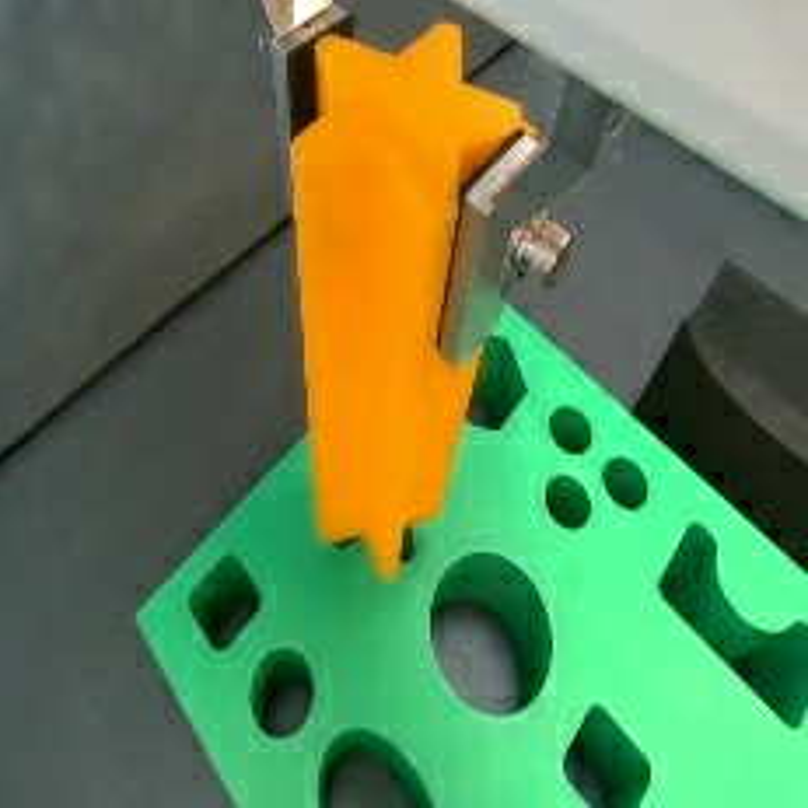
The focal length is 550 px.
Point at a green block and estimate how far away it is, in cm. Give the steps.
Location: (278, 648)
Endpoints: (190, 557), (785, 557)
Span in the image = 785 - 190 = 595 px
True span ≈ 27.5 cm
Depth = focal length * true span / span in the image = 550 * 27.5 / 595 = 25.4 cm
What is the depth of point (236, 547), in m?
0.26
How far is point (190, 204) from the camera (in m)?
0.38
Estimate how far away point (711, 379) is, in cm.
28.5
